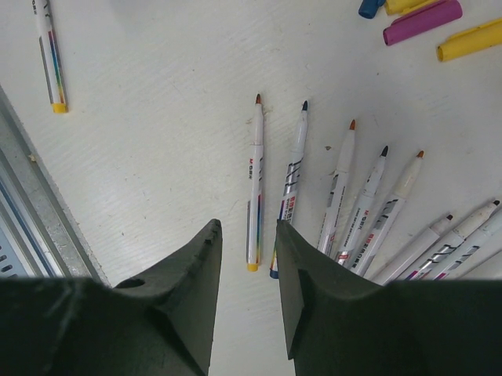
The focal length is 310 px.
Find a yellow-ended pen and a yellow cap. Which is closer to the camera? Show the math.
Yellow-ended pen: pixel (474, 39), depth ≈ 17.9 cm
Yellow cap: pixel (58, 107), depth ≈ 25.0 cm
Depths: 17.9 < 25.0
Closer to the camera: yellow-ended pen
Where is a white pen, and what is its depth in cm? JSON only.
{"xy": [361, 258], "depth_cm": 22.0}
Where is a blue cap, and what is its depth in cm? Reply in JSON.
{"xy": [366, 13], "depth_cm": 18.9}
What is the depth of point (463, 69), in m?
0.191
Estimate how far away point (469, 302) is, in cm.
3.3
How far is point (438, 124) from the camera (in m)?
0.200
